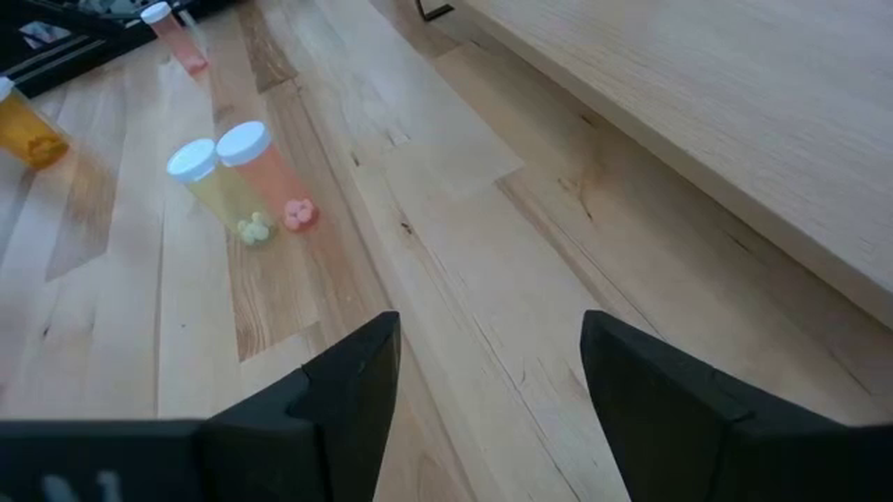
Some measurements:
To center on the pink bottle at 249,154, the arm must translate left.
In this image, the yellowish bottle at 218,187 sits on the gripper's left.
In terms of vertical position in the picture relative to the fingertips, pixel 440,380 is further down.
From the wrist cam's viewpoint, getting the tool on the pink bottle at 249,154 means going up.
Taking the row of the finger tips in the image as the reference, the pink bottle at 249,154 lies above it.
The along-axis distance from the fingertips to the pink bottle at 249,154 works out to 127 mm.
